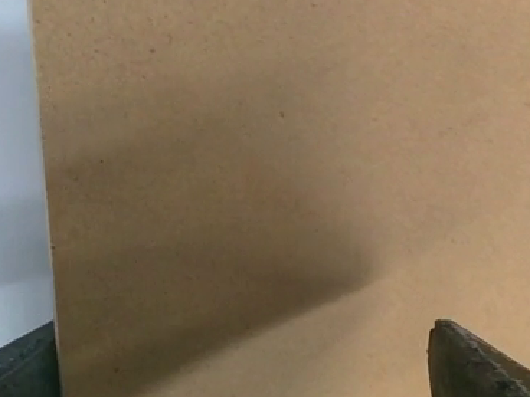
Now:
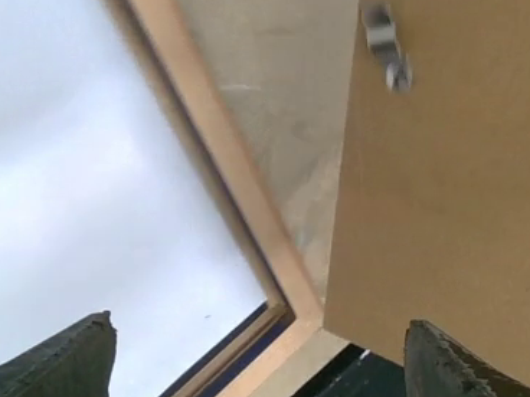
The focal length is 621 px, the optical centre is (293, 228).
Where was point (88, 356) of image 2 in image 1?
on the gripper
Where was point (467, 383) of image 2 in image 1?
on the gripper
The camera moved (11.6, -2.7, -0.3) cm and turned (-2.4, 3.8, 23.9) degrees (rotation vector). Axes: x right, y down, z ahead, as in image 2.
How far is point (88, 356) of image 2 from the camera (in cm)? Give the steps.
Match in image 1: it moves with the camera, so can't triangulate
Depth by eye ≈ 12.7 cm
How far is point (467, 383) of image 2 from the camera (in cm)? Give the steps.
Match in image 1: it moves with the camera, so can't triangulate
Depth by eye ≈ 10.1 cm
